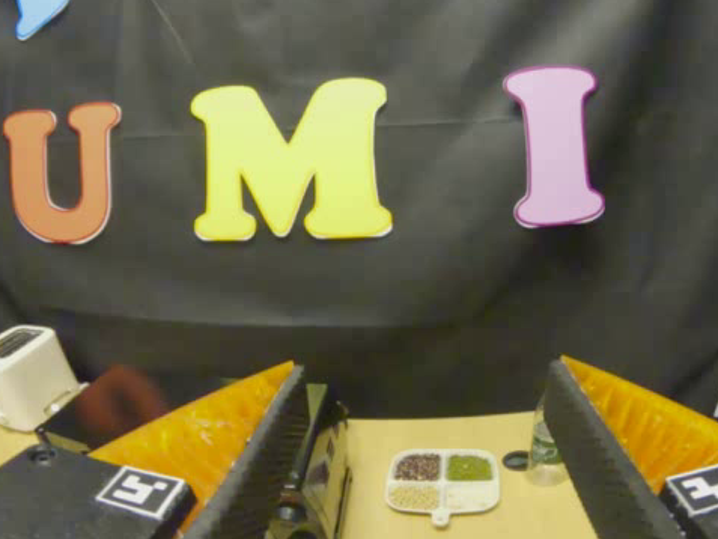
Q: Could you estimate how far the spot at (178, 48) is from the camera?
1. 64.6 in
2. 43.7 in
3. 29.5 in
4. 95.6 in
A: 3. 29.5 in
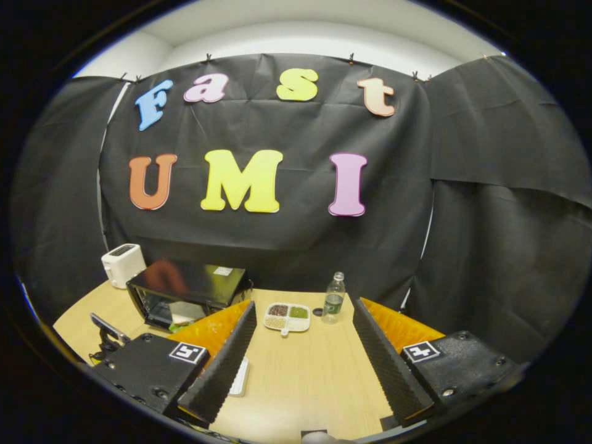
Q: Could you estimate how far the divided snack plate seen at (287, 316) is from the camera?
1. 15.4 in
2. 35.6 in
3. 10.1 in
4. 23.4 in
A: 4. 23.4 in
